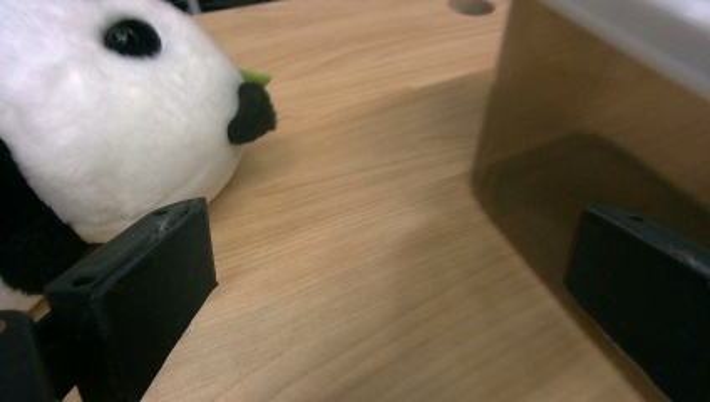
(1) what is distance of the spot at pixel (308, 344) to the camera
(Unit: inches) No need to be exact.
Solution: 6 inches.
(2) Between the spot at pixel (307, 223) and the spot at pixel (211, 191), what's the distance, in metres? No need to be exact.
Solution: 0.05 metres.
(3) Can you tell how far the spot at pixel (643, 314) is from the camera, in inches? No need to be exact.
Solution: 3 inches.
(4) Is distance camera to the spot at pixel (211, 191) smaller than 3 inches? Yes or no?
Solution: No.
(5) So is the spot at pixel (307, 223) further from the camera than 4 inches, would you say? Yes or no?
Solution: Yes.
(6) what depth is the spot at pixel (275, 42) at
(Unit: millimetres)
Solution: 328 millimetres.
